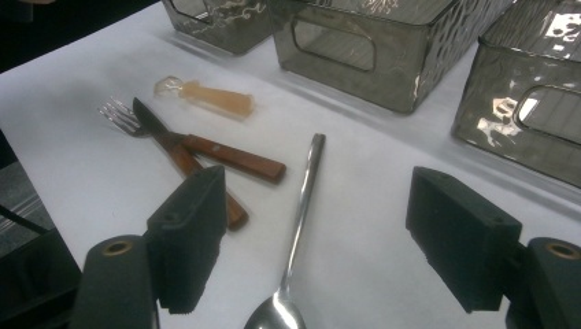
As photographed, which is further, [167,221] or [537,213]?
[537,213]

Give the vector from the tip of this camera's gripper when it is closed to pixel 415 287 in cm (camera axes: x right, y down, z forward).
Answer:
(6.0, 6.1, 5.0)

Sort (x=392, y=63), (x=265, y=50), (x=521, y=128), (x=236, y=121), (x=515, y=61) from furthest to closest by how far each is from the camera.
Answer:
(x=265, y=50)
(x=236, y=121)
(x=392, y=63)
(x=521, y=128)
(x=515, y=61)

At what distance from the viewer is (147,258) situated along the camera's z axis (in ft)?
0.20

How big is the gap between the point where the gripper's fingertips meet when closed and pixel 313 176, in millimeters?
106

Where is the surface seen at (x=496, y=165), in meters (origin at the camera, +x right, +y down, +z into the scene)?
(0.142, 0.000, 0.203)

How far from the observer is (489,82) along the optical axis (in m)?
0.18

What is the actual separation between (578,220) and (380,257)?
4.58 inches

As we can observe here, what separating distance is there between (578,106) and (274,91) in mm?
242

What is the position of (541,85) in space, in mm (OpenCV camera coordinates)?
(135, -42, 159)

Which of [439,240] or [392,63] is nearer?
[439,240]

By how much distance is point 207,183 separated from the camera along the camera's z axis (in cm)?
8.5

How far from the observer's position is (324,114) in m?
0.26

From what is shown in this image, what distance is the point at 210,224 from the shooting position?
8.2 cm

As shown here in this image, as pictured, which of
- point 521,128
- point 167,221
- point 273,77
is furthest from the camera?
point 273,77

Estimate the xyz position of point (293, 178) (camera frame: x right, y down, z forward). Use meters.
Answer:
(0.003, 0.011, 0.223)

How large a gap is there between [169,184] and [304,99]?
0.14 m

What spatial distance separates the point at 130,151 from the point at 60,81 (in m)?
0.20

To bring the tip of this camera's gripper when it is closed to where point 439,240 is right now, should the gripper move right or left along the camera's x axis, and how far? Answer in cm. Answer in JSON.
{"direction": "right", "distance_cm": 3.3}

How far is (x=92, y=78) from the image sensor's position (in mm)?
366

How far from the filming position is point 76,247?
212mm

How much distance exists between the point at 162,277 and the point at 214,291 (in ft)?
0.40

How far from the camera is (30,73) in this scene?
0.40 meters

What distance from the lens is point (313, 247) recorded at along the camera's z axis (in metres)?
0.19

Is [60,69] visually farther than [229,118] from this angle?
Yes

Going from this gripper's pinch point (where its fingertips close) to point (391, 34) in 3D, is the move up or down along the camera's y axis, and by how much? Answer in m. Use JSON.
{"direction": "up", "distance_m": 0.095}

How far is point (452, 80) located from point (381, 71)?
0.08 metres
